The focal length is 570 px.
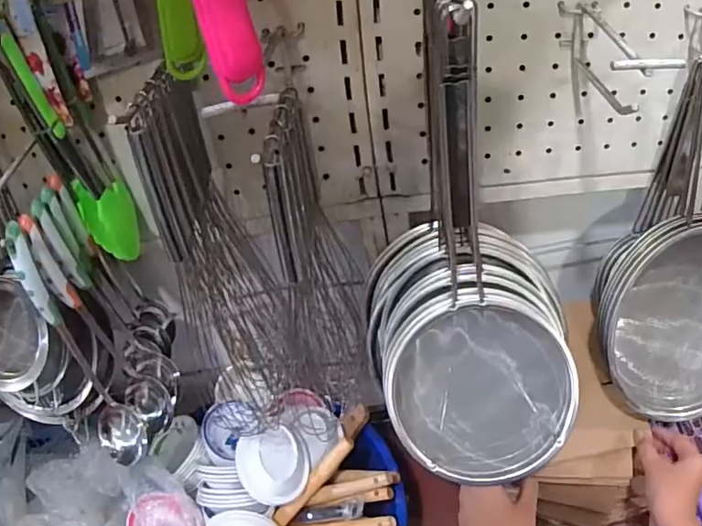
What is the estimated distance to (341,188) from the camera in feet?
1.792

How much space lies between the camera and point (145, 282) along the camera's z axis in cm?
71.7

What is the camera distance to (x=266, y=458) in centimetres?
55.4

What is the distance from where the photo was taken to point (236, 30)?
0.897 feet

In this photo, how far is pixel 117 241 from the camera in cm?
48.7

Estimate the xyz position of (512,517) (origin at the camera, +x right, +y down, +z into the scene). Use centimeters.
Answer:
(13.4, 23.4, 46.5)

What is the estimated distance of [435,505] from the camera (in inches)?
26.97

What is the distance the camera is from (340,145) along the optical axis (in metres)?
0.514

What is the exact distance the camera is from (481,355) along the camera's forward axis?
0.475 meters

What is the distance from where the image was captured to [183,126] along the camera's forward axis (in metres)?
0.429
